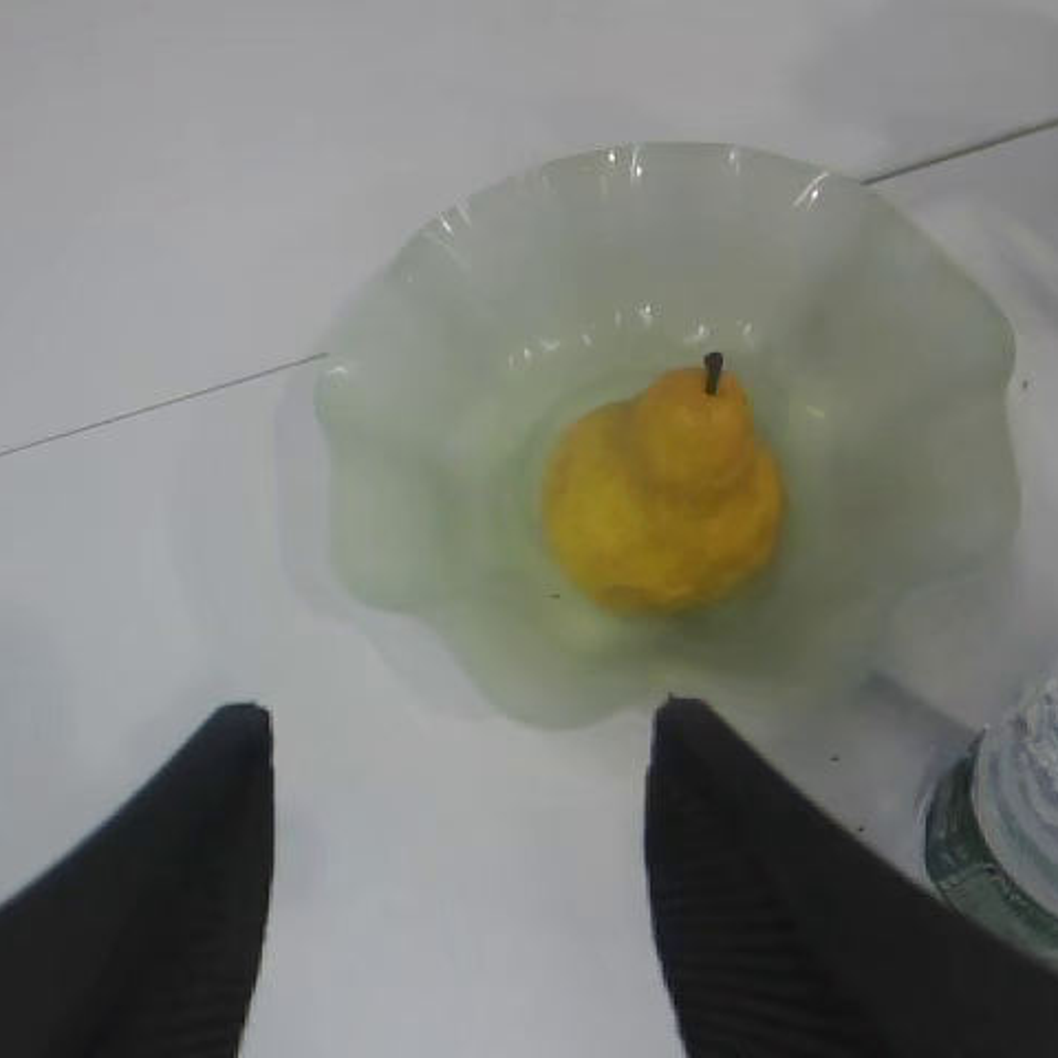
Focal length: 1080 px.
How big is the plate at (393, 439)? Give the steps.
Physical size ≈ 21.2 cm
Opposite edges: (331, 473), (1010, 378)
Size in pixels = √((1010 − 331)² + (473 − 378)²) = 686 px
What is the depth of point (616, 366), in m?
0.411
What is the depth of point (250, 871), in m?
0.107
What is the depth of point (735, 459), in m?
0.307
